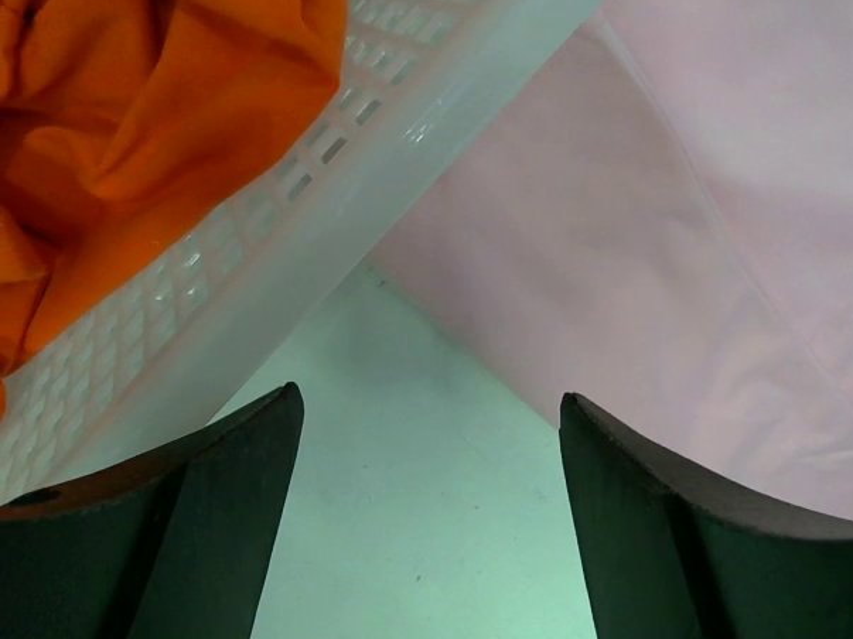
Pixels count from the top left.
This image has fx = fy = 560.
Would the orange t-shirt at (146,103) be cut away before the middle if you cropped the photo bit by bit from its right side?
no

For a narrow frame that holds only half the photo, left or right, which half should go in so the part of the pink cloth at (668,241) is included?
right

